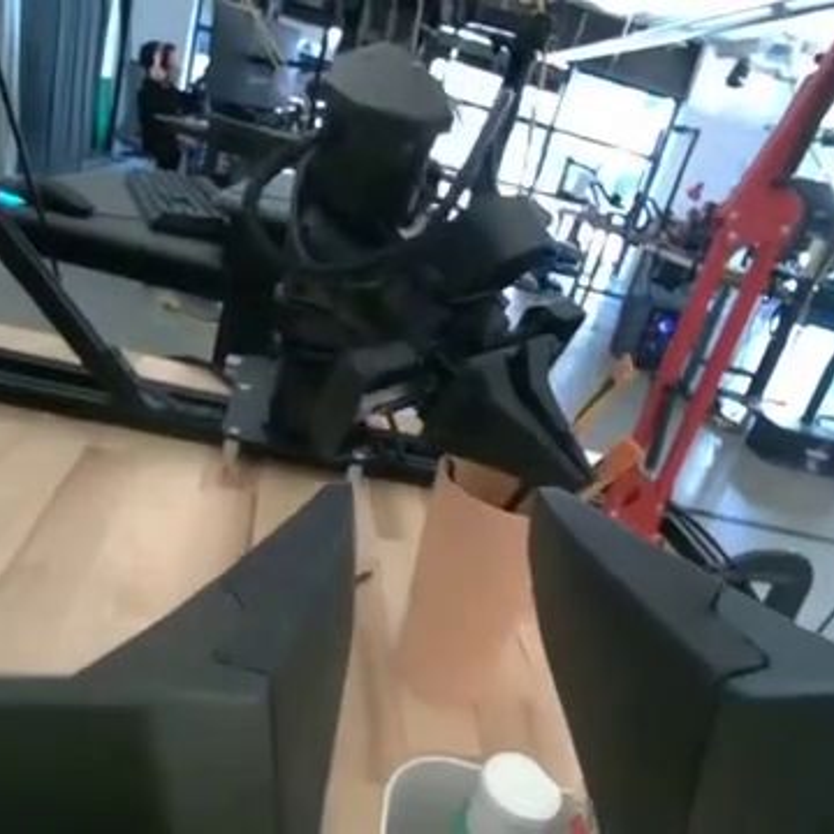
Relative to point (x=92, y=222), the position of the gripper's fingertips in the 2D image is lower.
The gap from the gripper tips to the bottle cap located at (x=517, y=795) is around 16.8cm.
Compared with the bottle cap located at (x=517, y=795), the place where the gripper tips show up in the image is higher.
